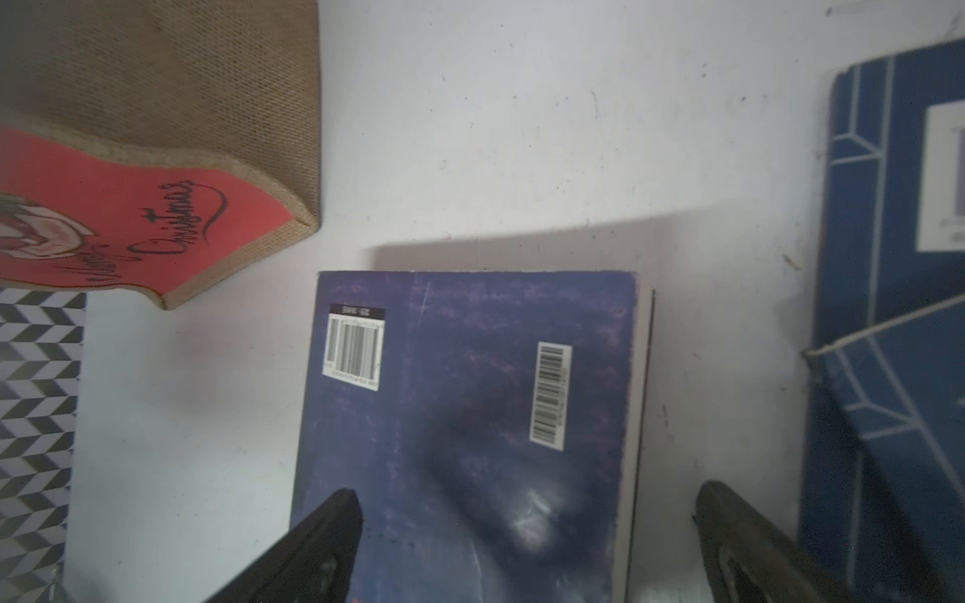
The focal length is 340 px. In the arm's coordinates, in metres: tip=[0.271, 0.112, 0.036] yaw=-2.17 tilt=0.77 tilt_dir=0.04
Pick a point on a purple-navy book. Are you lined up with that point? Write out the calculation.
Purple-navy book: at (471, 418)
Where the gripper would land if lowered straight down: (504, 505)
Error right in the image ~ -0.007 m
Error up in the image ~ 0.023 m
Image right, in the arm's axes = (cos(yaw), sin(yaw)) = (cos(-2.17), sin(-2.17)) = (-0.564, -0.826)
Image up, in the arm's axes = (-sin(yaw), cos(yaw)) = (0.826, -0.564)
Move = error right * image right + error up * image up = -0.007 * (-0.564, -0.826) + 0.023 * (0.826, -0.564) = (0.023, -0.007) m
Target = tip + move = (0.271, 0.112) + (0.023, -0.007) = (0.294, 0.105) m
Length of the move = sqrt(0.023**2 + (-0.007)**2) = 0.024 m
Lined up (within 0.02 m)? 0.024 >= 0.02, so no
